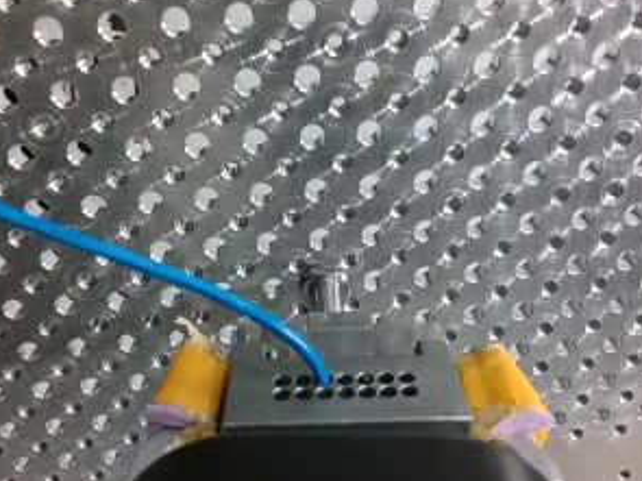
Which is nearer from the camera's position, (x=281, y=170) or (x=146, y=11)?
(x=146, y=11)

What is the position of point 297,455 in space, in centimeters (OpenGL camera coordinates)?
(-0.3, -3.1, -9.2)

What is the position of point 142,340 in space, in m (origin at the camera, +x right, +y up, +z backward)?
(-0.072, -0.040, -0.264)

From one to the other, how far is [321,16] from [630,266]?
154 mm

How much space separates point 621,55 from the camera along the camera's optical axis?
0.22m

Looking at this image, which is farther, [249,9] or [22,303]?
[22,303]

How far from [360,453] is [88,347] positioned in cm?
20.0

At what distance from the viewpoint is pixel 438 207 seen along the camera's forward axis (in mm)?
243

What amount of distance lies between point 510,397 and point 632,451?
225 mm

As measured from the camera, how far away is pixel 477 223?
0.25 meters

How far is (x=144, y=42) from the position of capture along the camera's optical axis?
214 mm

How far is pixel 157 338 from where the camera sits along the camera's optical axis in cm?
26.4

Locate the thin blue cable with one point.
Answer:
(88, 249)

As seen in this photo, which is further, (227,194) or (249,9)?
(227,194)

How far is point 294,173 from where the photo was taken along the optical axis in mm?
235

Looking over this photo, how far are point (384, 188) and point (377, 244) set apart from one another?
2.3 cm

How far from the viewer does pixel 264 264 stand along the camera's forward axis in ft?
0.82

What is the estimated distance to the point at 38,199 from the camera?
237 millimetres
